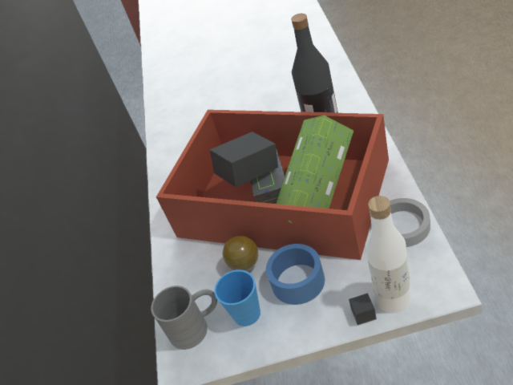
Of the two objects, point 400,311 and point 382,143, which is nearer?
point 400,311

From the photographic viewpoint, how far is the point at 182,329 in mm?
997

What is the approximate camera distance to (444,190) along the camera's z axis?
93.65 inches

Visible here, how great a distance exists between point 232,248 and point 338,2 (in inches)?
112.09

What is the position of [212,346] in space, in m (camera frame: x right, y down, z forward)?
(-0.076, 0.261, 1.029)

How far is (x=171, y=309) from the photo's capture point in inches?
41.61

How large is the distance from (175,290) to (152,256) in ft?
0.643

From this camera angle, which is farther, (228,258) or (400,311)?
(228,258)

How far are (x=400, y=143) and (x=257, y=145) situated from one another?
5.258 feet

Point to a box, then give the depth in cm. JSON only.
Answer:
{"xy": [244, 159], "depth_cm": 111.7}

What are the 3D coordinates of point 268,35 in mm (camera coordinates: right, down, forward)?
(35, -438, 1695)

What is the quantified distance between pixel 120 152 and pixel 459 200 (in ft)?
4.334

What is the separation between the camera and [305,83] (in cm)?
118.4

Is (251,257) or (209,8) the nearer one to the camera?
(251,257)

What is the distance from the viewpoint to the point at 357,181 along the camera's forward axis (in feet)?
3.435

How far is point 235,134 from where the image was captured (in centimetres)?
132.1

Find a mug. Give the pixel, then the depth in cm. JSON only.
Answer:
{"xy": [187, 323], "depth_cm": 99.6}

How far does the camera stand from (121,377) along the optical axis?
165.0 centimetres

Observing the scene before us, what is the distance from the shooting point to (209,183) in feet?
4.321
